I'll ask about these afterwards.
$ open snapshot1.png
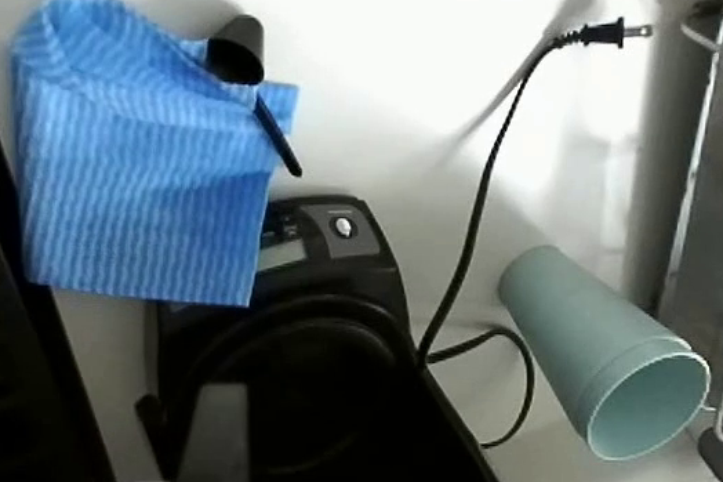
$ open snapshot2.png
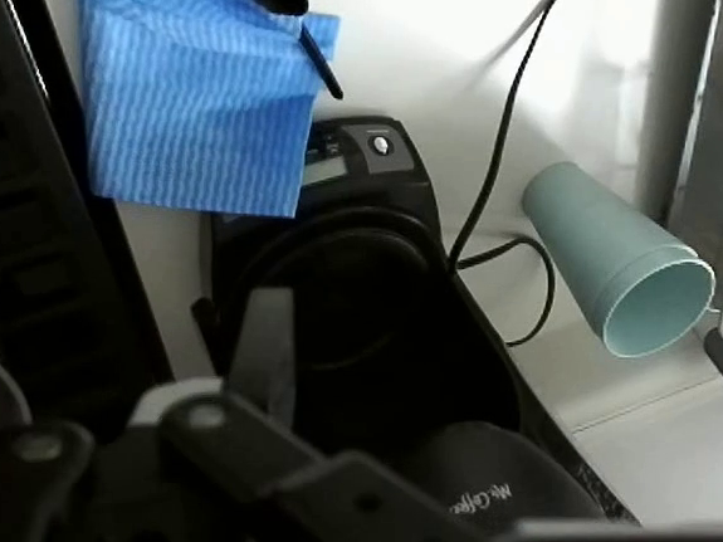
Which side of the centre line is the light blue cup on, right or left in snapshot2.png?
right

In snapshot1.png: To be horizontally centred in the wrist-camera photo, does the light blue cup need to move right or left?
left

